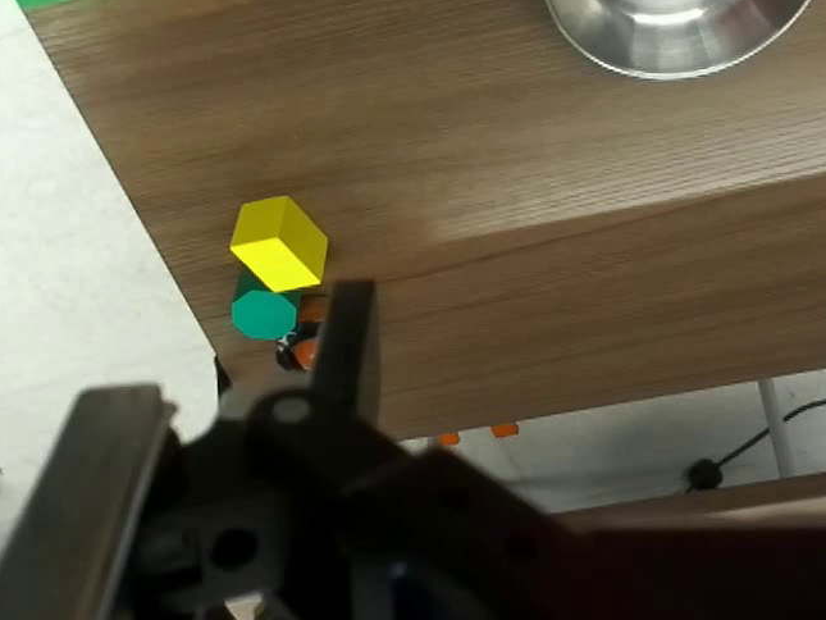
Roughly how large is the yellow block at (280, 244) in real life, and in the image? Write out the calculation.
Physical span ≈ 6.2 cm
Opposite edges: (243, 205), (317, 283)
Span in the image = √((317 - 243)² + (283 - 205)²) = 108 px
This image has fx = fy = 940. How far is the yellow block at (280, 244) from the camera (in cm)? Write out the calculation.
Depth = focal length × physical span / span in the image = 940 × 6.2 / 108 = 54.0 cm
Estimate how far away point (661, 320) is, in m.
0.59
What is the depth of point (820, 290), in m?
0.58
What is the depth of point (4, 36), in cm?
116.4
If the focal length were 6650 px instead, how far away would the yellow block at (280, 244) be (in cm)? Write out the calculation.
Depth = focal length × physical span / span in the image = 6650 × 6.2 / 108 = 381.8 cm
